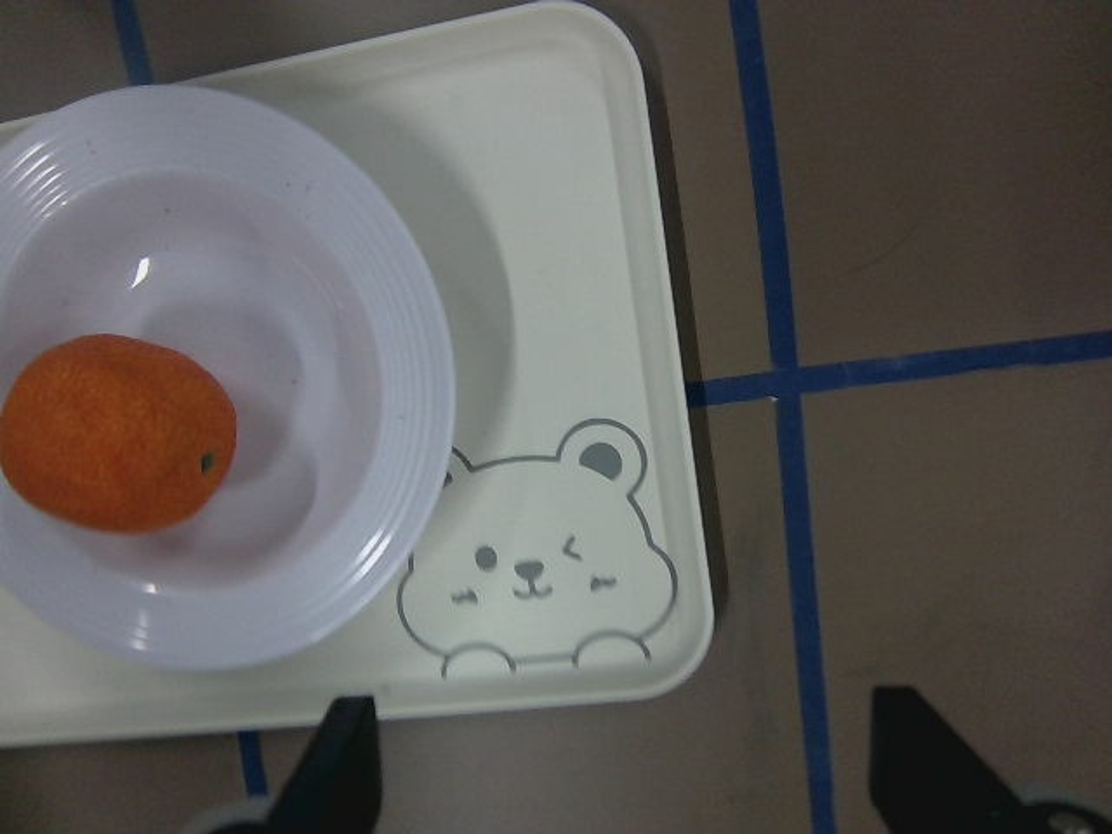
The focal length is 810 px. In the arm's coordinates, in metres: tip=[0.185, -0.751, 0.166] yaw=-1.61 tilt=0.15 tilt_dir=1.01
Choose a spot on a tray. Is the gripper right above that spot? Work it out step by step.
Tray: at (553, 586)
Going straight down, the gripper lands at: (648, 553)
Offset right in the image ≈ -0.038 m
Offset up in the image ≈ -0.013 m
Image right, in the arm's axes = (cos(yaw), sin(yaw)) = (cos(-1.61), sin(-1.61)) = (-0.039, -0.999)
Image up, in the arm's axes = (-sin(yaw), cos(yaw)) = (0.999, -0.039)
Move = offset right × image right + offset up × image up = -0.038 × (-0.039, -0.999) + (-0.013) × (0.999, -0.039) = (-0.012, 0.038) m
Goal = tip + move = (0.185, -0.751) + (-0.012, 0.038) = (0.173, -0.713) m
Distance to move = √((-0.012)² + 0.038²) = 0.040 m
Lined up (within 0.02 m)? 0.040 ≥ 0.02, so no
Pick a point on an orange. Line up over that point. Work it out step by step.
Orange: at (117, 426)
Going straight down, the gripper lands at: (648, 553)
Offset right in the image ≈ -0.168 m
Offset up in the image ≈ 0.055 m
Image right, in the arm's axes = (cos(yaw), sin(yaw)) = (cos(-1.61), sin(-1.61)) = (-0.039, -0.999)
Image up, in the arm's axes = (-sin(yaw), cos(yaw)) = (0.999, -0.039)
Move = offset right × image right + offset up × image up = -0.168 × (-0.039, -0.999) + 0.055 × (0.999, -0.039) = (0.061, 0.166) m
Goal = tip + move = (0.185, -0.751) + (0.061, 0.166) = (0.246, -0.585) m
Distance to move = √(0.061² + 0.166²) = 0.177 m
Lined up already (within 0.02 m)? 0.177 ≥ 0.02, so no
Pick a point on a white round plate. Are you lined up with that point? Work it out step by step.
White round plate: at (183, 218)
Going straight down, the gripper lands at: (648, 553)
Offset right in the image ≈ -0.171 m
Offset up in the image ≈ 0.133 m
Image right, in the arm's axes = (cos(yaw), sin(yaw)) = (cos(-1.61), sin(-1.61)) = (-0.039, -0.999)
Image up, in the arm's axes = (-sin(yaw), cos(yaw)) = (0.999, -0.039)
Move = offset right × image right + offset up × image up = -0.171 × (-0.039, -0.999) + 0.133 × (0.999, -0.039) = (0.140, 0.166) m
Goal = tip + move = (0.185, -0.751) + (0.140, 0.166) = (0.325, -0.585) m
Distance to move = √(0.140² + 0.166²) = 0.217 m
Lined up (within 0.02 m)? 0.217 ≥ 0.02, so no
